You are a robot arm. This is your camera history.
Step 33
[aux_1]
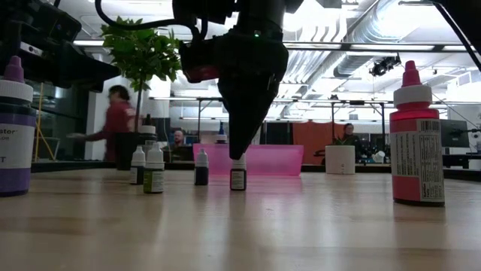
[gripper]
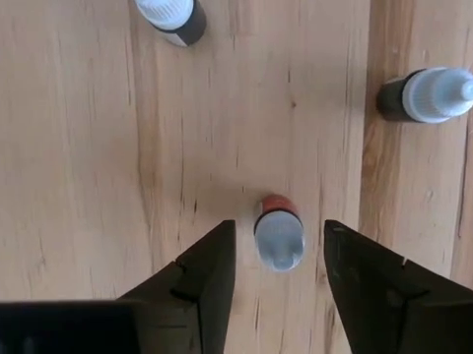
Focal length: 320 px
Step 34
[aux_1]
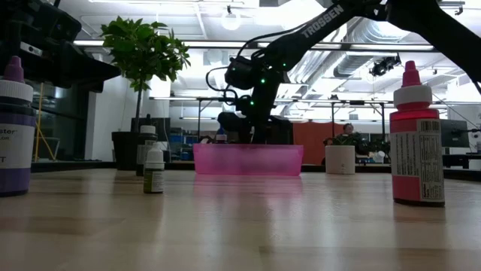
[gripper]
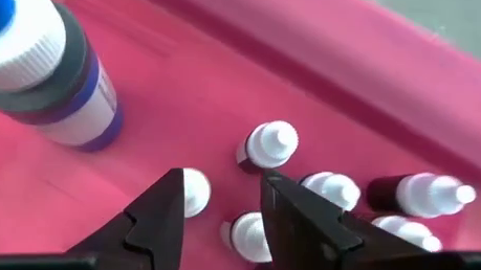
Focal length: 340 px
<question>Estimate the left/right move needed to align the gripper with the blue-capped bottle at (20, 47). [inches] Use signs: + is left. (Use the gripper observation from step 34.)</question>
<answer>2</answer>
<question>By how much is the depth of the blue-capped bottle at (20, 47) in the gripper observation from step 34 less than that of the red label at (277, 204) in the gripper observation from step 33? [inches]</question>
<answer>2</answer>
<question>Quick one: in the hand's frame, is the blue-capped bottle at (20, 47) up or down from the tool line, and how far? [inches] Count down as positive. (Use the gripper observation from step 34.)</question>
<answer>-2</answer>
